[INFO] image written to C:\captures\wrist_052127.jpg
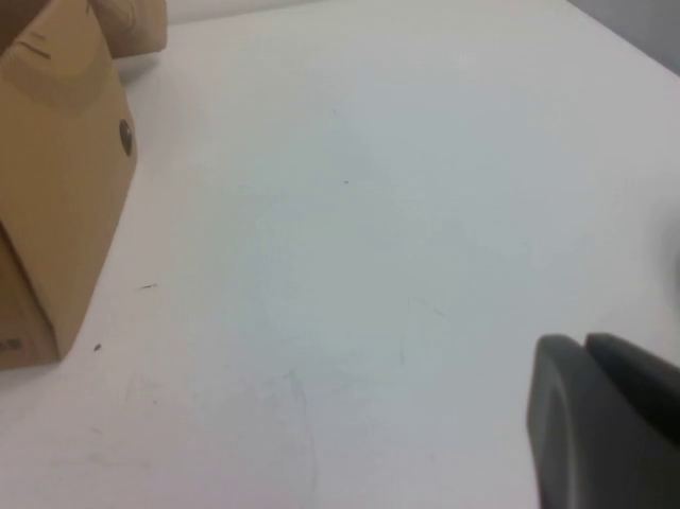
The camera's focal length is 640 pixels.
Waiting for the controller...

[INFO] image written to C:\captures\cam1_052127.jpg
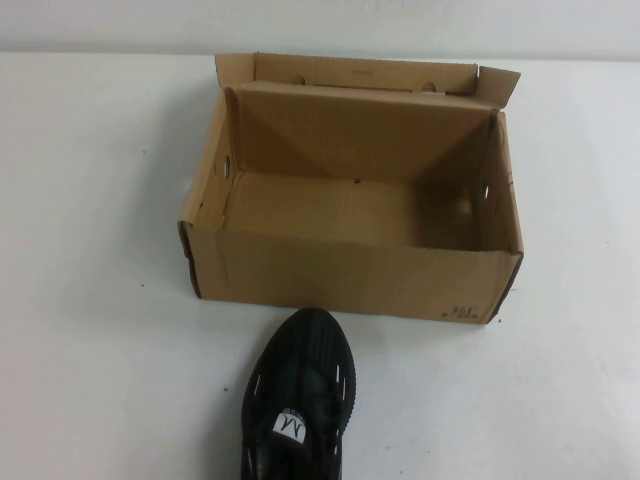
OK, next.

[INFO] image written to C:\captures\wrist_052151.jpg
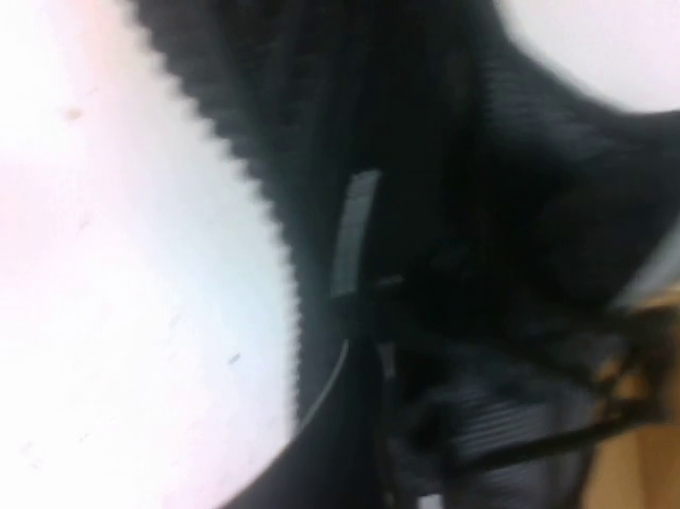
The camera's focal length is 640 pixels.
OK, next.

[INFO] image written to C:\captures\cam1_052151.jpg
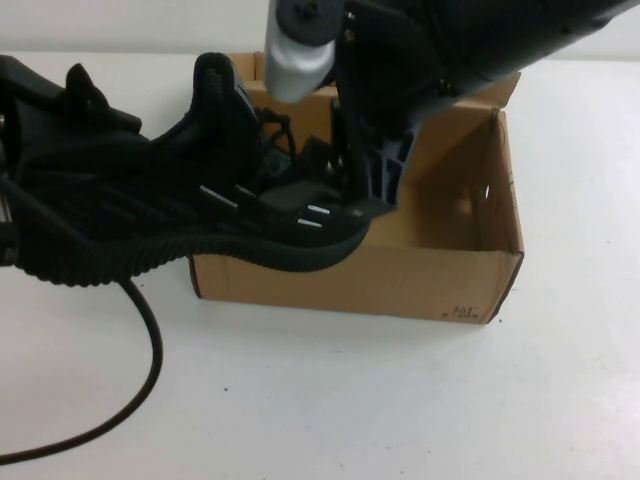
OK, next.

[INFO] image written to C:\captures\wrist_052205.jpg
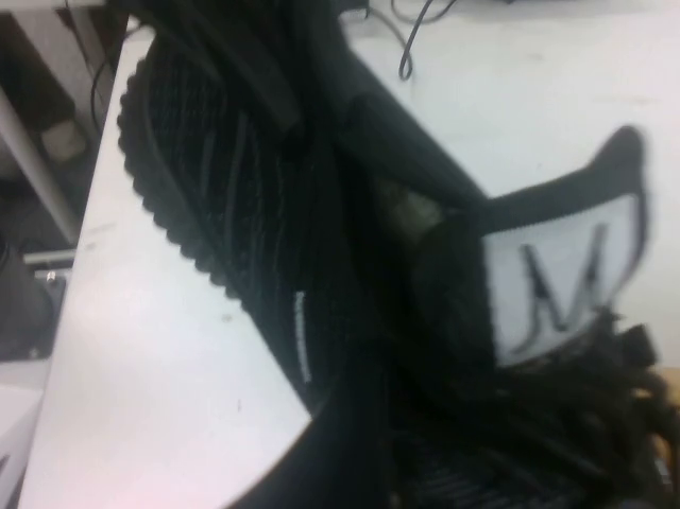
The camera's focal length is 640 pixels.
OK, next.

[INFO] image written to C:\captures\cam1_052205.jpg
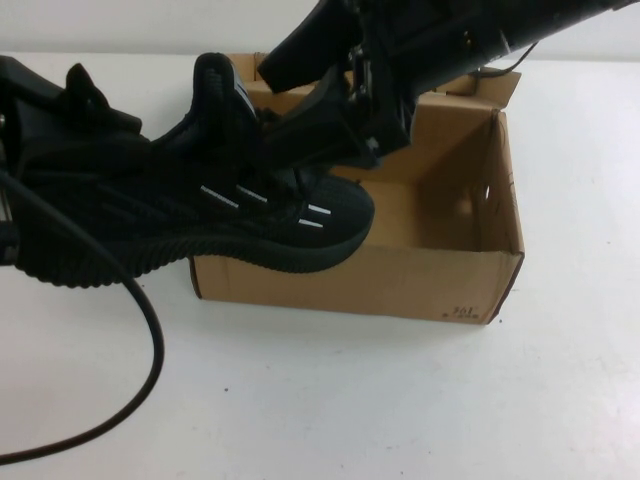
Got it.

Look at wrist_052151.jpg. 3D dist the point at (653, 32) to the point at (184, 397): 58 centimetres
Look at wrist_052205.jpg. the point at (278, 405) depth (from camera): 47 centimetres
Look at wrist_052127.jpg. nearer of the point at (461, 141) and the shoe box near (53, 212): The shoe box near (53, 212)
